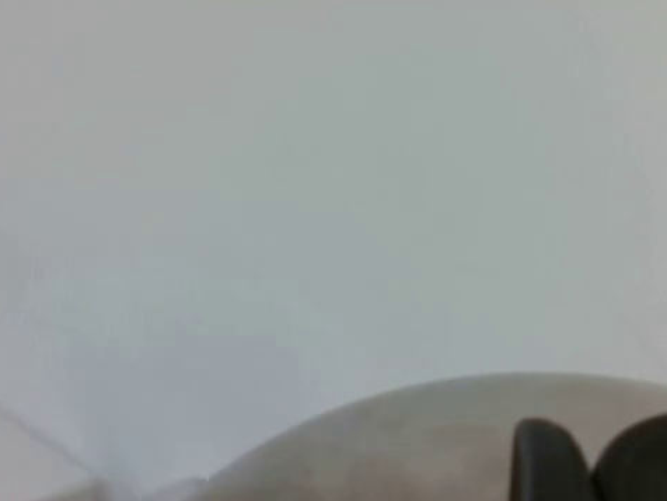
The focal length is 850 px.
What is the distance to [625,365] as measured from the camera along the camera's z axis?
1.212ft

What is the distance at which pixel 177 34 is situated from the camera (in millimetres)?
550

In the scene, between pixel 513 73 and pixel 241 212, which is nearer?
pixel 513 73

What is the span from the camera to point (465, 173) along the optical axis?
41.3cm

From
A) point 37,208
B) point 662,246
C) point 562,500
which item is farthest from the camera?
point 37,208

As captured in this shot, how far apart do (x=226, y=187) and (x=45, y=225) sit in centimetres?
23.0

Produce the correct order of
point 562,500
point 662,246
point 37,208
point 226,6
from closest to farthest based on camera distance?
point 562,500, point 662,246, point 226,6, point 37,208

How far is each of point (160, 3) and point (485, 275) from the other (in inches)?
11.26

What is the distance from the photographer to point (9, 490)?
72.9 centimetres

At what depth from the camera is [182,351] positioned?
24.50 inches

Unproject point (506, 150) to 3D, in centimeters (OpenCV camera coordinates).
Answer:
(8.1, -4.6, 39.3)

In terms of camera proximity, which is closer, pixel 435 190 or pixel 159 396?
pixel 435 190

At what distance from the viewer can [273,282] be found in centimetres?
53.6

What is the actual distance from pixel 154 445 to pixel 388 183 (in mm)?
346

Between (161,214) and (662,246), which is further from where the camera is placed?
(161,214)

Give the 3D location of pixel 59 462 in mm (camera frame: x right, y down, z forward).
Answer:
(-245, 190, 777)

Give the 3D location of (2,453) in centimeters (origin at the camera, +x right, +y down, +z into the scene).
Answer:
(-29.9, 18.4, 78.6)

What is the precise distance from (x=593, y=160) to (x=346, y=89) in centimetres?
15.0

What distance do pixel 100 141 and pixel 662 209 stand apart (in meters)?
0.427

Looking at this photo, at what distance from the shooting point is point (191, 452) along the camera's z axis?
64.8cm

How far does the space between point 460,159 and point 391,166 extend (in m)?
0.046

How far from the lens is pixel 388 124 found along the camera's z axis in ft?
1.450

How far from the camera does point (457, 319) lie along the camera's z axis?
0.435 meters
